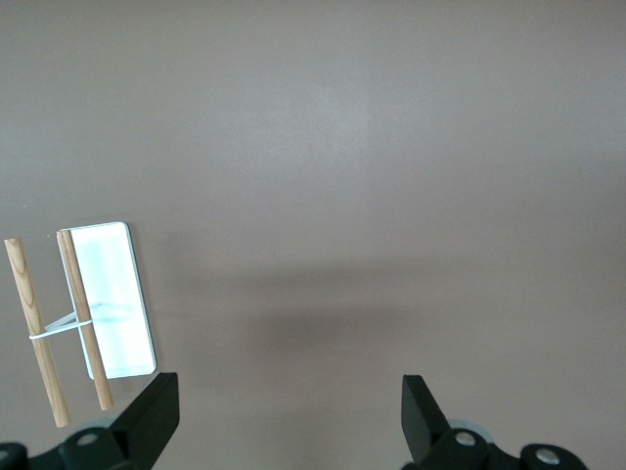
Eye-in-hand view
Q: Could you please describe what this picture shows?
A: A plain greyish surface is seen from above, with an object made of wooden rods and a pale rectangular panel on the left and black gripper parts at the bottom.
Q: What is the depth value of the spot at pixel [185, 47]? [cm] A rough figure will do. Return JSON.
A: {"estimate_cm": 52}
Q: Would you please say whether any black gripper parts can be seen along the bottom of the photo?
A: Yes, black gripper parts are visible along the bottom.
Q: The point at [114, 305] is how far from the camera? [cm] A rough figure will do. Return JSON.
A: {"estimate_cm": 58}
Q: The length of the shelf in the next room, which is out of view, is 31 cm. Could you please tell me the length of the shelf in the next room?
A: 31 cm.
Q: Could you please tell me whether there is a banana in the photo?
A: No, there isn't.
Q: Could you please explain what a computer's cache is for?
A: A cache keeps frequently used data close at hand so that the computer can get to it faster.
